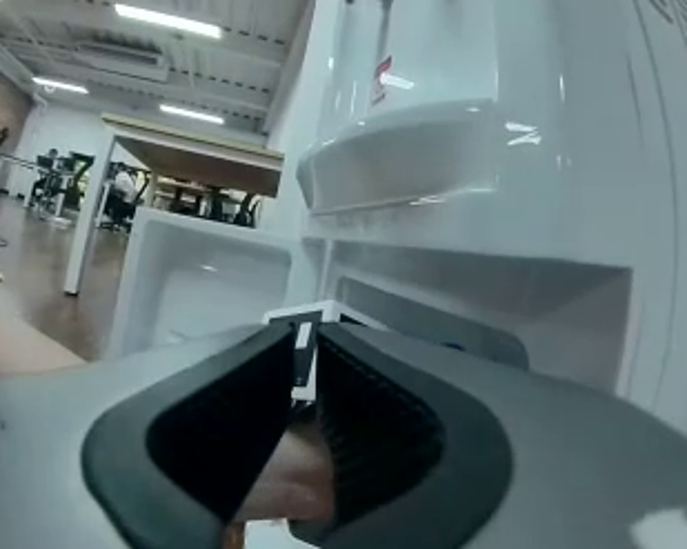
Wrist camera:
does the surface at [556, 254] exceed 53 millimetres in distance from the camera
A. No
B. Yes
B.
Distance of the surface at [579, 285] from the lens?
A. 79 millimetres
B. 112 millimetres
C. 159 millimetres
B.
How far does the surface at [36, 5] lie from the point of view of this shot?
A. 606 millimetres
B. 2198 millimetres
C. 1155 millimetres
B.
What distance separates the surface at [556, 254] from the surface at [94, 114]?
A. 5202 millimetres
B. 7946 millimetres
A.
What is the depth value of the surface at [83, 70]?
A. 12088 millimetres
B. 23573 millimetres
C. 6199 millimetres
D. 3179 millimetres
D.
